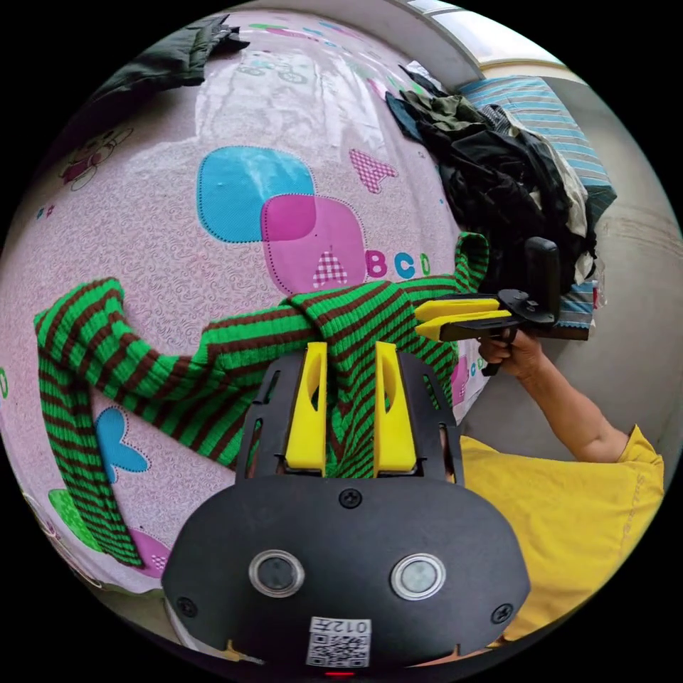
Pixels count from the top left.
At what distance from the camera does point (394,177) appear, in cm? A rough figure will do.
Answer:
About 26 cm
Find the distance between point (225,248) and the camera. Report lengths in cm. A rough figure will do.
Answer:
About 15 cm
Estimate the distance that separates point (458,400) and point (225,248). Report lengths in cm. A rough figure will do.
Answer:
About 54 cm
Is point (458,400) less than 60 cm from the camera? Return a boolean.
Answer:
True
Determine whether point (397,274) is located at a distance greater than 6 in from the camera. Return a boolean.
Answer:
True
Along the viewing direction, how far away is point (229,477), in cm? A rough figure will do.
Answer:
About 17 cm
